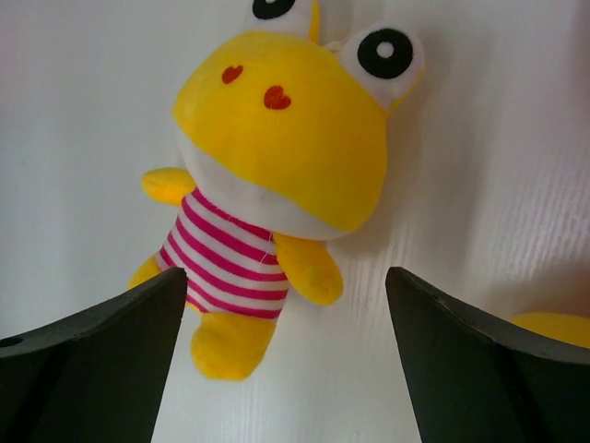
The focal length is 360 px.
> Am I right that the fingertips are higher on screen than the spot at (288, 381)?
Yes.
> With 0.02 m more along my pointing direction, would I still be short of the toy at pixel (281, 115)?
Yes.
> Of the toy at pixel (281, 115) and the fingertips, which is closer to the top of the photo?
The toy at pixel (281, 115).
